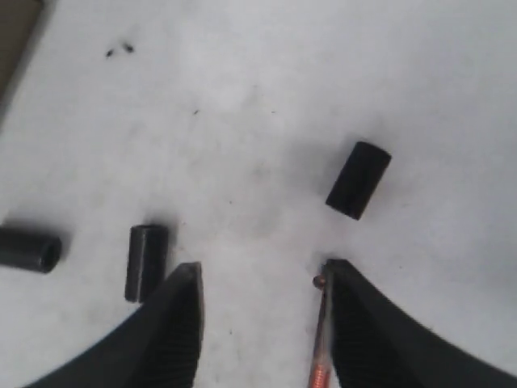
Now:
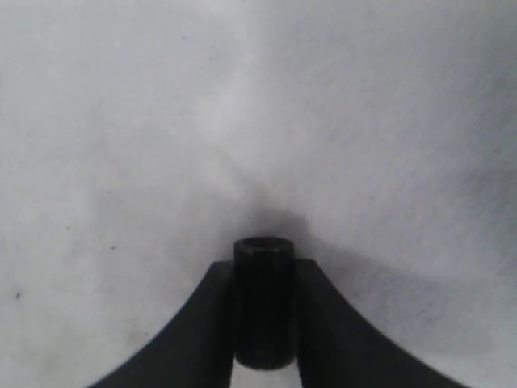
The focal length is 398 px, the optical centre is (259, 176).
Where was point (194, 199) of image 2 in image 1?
[301, 112]
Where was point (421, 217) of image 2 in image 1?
[431, 171]
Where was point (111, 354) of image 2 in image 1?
[212, 189]
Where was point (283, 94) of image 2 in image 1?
[380, 70]
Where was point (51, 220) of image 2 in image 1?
[206, 92]
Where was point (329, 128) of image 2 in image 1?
[399, 100]
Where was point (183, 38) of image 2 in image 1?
[333, 13]
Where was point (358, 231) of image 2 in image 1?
[392, 166]
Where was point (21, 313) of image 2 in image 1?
[162, 143]
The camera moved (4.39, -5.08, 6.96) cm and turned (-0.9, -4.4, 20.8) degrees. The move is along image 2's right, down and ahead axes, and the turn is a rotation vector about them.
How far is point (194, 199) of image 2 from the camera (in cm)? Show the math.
Same point in image 1: (301, 112)
Lens distortion: small
With the camera's turn undone = (301, 112) rotated by (0.9, 4.4, -20.8) degrees = (305, 89)
Disparity in x = 305 - 194 = 111 px
Pixels from centre = 305 - 259 = 46 px
Depth = (focal length * move right - pixels from centre * move ahead) / disparity = (398 * 4.39 - 46 * 6.96) / 111 = (1747.22 - 320.16) / 111 = 1427.06 / 111 = 12.9 cm
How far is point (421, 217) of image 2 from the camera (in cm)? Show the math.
Same point in image 1: (431, 171)
Lens distortion: small
With the camera's turn undone = (431, 171) rotated by (0.9, 4.4, -20.8) degrees = (453, 96)
Disparity in y = 96 - 217 = -121 px
Pixels from centre = 96 - 176 = -80 px
Depth = (focal length * move down - pixels from centre * move ahead) / disparity = (398 * (-5.08) - (-80) * 6.96) / (-121) = (-2021.84 - (-556.8)) / (-121) = -1465.04 / (-121) = 12.1 cm
